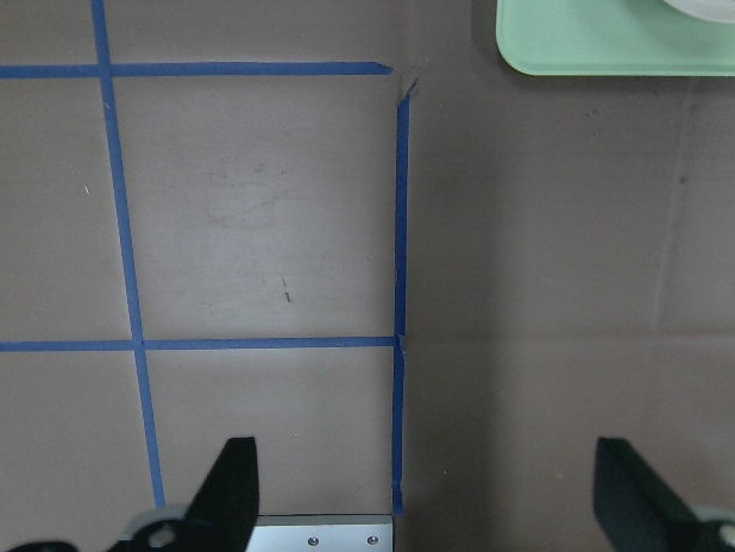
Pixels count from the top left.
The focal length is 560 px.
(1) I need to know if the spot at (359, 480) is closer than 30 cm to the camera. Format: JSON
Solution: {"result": false}
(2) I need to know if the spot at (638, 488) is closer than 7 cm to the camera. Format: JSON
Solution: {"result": false}
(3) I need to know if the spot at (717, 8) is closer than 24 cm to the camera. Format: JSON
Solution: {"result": false}
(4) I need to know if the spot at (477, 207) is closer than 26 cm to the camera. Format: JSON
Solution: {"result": false}
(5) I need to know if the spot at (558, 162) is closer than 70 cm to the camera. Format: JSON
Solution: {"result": true}
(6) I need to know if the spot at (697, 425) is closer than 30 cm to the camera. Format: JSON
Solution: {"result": false}
